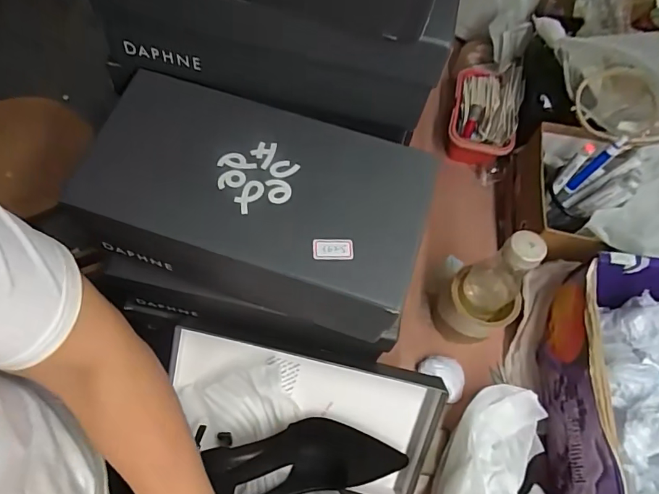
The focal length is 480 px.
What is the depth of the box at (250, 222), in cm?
44.3
